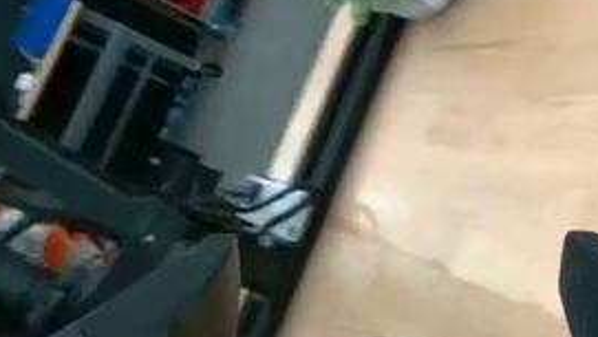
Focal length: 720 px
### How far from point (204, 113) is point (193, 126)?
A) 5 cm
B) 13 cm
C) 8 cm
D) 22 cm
B) 13 cm

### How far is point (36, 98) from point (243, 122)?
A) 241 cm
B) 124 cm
B) 124 cm

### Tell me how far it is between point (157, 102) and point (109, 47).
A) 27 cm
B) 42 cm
B) 42 cm

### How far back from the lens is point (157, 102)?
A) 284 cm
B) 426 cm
B) 426 cm

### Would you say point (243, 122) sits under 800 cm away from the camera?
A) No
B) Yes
B) Yes

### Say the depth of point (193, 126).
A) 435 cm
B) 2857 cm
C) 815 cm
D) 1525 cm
A) 435 cm

